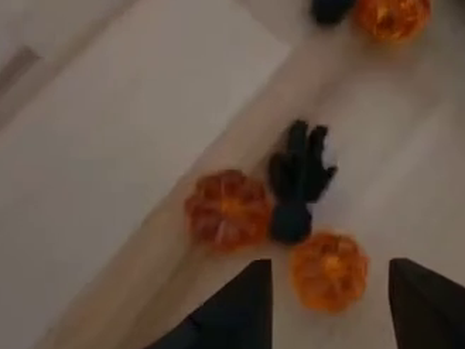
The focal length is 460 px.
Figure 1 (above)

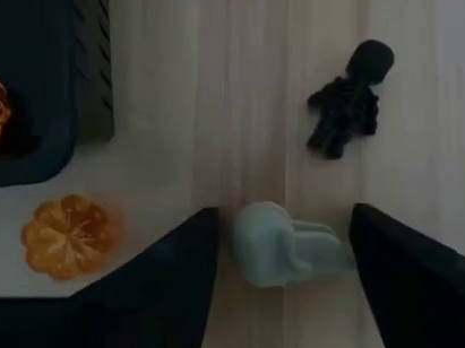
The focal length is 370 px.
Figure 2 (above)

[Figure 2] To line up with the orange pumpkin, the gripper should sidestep left.
